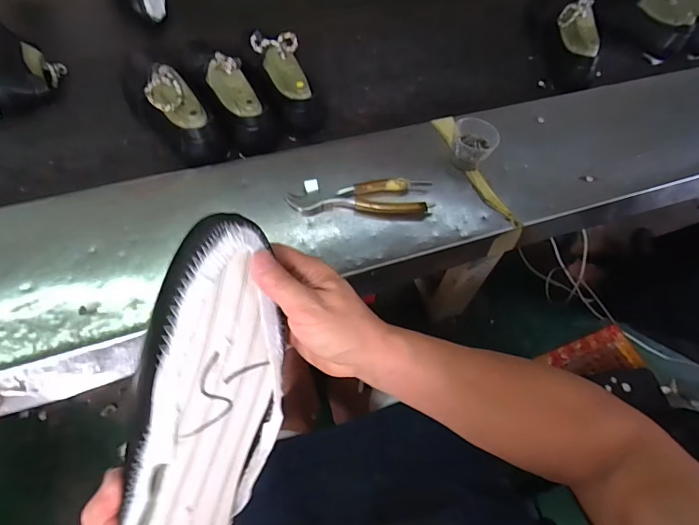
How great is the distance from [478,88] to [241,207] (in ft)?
1.660

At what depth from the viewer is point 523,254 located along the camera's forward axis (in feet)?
3.738

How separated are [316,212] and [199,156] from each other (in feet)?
0.656

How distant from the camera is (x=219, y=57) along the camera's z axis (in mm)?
585

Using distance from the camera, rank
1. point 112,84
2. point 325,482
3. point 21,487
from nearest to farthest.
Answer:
point 325,482 → point 112,84 → point 21,487

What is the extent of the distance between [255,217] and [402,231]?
19.4 cm

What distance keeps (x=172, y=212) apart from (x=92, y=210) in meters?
0.100

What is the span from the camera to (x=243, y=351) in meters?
0.308

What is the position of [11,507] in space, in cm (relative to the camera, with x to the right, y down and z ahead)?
(-77.3, 55.9, 96.1)

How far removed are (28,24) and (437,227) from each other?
3.516 ft

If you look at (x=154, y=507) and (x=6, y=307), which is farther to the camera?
(x=6, y=307)

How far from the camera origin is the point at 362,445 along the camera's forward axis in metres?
0.606

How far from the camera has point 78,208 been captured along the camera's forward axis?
53.7 centimetres

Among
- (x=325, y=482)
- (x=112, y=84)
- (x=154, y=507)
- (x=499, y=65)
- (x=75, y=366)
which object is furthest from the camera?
(x=499, y=65)

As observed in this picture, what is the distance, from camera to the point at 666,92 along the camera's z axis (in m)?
0.680

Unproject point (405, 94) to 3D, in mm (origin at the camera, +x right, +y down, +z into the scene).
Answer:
(99, -297, 735)

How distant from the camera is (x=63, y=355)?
44.1 cm

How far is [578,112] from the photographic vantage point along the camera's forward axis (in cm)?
66.2

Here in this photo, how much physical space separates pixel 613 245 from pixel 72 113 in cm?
149.1

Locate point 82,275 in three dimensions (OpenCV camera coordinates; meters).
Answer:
(-0.311, 0.015, 0.488)

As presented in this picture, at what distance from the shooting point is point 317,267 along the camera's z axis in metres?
0.328

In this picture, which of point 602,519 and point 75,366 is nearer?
point 602,519
